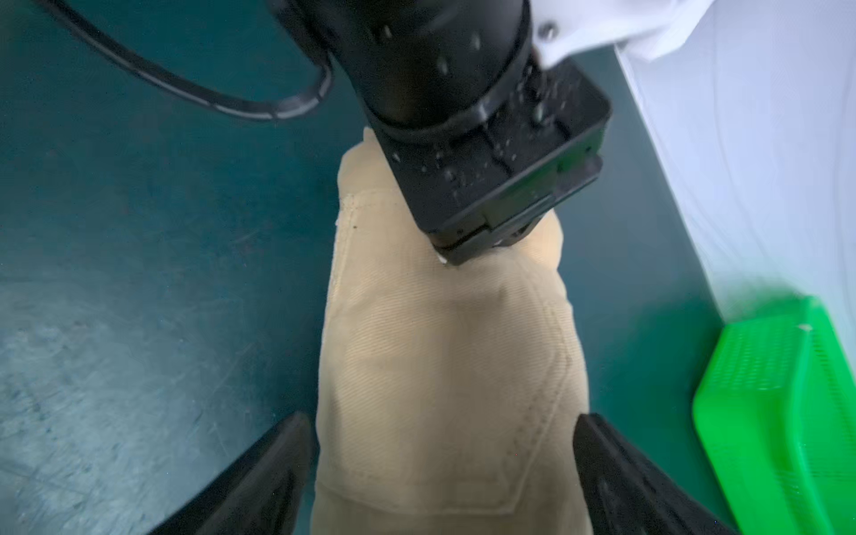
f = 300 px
Is the gripper going to be short of the green plastic basket near (774, 405) even after moving 7 cm in the direction it points?
yes
How far is the green plastic basket near (774, 405) laterally from where the fingertips are in cm?
34.4 cm right
